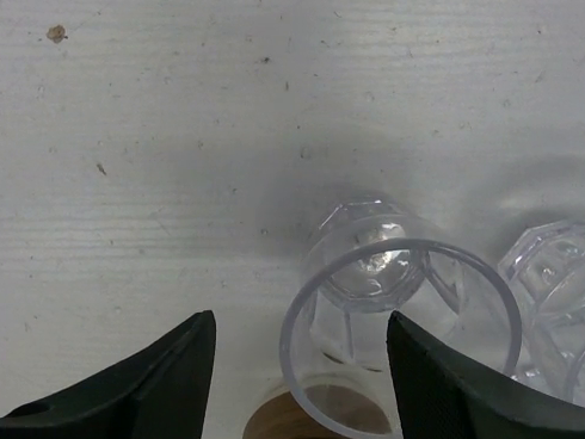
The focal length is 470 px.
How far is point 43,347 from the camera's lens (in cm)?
20.5

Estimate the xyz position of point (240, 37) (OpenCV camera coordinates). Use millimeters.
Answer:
(-18, -62, 164)

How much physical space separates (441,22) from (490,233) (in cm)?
8.1

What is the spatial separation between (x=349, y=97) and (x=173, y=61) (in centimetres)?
6.2

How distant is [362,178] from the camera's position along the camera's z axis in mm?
179

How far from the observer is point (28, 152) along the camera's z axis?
0.582ft

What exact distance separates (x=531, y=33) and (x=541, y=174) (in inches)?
1.99

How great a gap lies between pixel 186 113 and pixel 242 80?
24mm

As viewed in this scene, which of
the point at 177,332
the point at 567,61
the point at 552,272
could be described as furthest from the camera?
the point at 552,272

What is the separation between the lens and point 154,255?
0.190 meters

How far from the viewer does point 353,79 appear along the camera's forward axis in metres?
0.167

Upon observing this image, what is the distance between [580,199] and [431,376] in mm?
124

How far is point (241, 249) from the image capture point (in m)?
0.189

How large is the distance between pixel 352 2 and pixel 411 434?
5.29 inches

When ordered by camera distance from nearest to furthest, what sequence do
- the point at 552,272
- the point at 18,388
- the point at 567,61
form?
the point at 567,61 → the point at 552,272 → the point at 18,388

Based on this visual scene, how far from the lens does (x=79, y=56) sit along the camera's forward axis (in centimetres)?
16.7

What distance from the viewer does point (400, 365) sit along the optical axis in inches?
5.04

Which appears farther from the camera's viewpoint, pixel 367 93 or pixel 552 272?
pixel 552 272

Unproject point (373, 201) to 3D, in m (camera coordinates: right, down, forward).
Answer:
(0.031, -0.007, 0.181)

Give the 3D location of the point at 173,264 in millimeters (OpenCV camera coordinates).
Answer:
(-48, 18, 191)

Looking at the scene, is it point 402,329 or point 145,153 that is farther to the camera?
point 145,153

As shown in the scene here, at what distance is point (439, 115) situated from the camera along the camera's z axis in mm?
171

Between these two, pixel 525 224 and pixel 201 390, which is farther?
pixel 525 224
